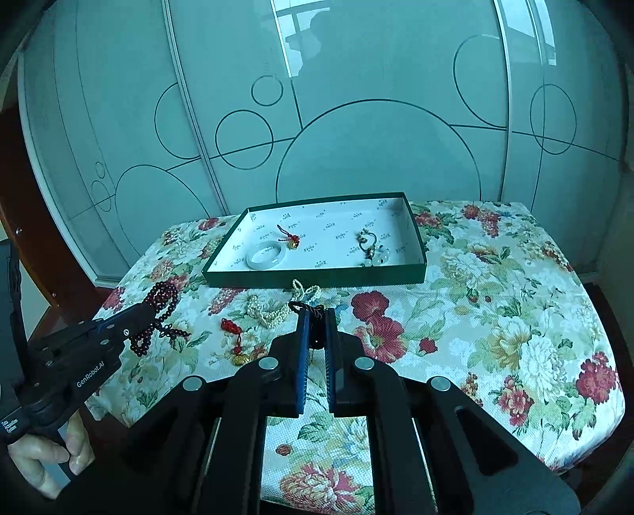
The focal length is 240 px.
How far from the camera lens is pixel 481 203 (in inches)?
16.86

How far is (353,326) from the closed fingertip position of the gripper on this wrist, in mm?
158

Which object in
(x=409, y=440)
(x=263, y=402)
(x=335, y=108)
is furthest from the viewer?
(x=335, y=108)

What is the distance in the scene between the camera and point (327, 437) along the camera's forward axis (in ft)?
0.584

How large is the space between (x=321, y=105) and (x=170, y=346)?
1.662 ft

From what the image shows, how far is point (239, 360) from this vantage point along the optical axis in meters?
0.255

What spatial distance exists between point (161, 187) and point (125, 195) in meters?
0.220

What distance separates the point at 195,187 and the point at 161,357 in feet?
1.576

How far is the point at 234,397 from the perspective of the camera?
60 mm

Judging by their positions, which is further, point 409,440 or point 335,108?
point 335,108

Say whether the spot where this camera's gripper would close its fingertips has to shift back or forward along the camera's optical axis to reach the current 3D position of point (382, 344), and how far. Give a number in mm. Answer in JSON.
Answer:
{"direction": "forward", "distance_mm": 118}

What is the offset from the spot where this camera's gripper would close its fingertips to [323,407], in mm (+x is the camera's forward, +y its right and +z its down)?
(74, 5, 110)

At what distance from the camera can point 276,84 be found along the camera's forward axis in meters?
0.406

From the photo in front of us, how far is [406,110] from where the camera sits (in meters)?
0.400

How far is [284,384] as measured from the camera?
0.241 ft

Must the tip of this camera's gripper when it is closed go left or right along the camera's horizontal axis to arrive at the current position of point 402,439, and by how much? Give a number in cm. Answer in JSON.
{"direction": "right", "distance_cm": 2.0}

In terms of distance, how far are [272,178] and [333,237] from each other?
239 mm

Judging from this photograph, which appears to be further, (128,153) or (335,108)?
(128,153)

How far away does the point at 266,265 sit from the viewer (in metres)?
0.386

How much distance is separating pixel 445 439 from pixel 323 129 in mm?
518

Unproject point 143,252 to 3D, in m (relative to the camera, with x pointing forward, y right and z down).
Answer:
(0.832, -0.729, -0.012)

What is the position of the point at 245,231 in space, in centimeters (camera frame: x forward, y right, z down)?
(49.5, -15.1, -5.1)

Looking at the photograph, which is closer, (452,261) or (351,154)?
(452,261)

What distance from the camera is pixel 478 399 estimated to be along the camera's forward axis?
0.167 m

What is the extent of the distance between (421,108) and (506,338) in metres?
0.430

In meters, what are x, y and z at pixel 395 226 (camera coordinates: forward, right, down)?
(0.414, 0.137, -0.052)

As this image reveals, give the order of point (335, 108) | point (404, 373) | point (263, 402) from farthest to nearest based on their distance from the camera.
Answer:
1. point (335, 108)
2. point (404, 373)
3. point (263, 402)
